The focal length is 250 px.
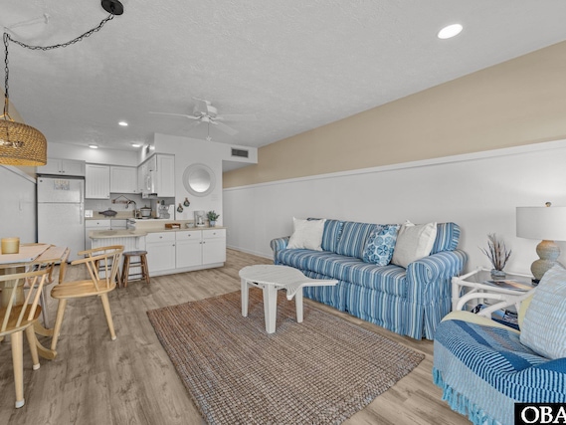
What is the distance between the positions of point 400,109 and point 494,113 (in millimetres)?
1004

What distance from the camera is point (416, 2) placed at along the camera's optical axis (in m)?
1.79

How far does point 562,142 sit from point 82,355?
14.3 feet

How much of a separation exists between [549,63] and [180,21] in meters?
3.15

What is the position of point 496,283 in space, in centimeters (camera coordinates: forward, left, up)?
(217, -174, -58)

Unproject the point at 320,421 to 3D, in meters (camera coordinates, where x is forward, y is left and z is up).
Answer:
(1.41, -0.20, -1.15)

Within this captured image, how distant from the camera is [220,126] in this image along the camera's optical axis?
3.93 metres

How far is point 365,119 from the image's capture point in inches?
149

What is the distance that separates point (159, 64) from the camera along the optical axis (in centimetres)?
237

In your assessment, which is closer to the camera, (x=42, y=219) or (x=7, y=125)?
(x=7, y=125)

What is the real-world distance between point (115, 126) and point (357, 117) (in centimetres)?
395

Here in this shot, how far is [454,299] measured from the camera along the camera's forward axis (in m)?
2.44

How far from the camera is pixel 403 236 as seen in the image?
2851 millimetres

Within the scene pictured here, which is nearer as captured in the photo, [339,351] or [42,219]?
[339,351]

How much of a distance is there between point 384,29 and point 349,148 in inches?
80.2

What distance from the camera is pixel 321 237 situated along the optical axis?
382 cm

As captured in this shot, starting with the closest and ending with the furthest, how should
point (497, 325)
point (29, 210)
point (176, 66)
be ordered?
point (497, 325)
point (176, 66)
point (29, 210)

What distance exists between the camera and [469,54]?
2.43 meters

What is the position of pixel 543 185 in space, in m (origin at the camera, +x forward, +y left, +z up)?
(2.39, -2.32, 0.24)

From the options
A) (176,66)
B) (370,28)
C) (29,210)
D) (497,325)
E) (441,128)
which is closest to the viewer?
(497,325)

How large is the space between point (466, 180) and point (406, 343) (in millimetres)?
1831

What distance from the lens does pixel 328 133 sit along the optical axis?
171 inches
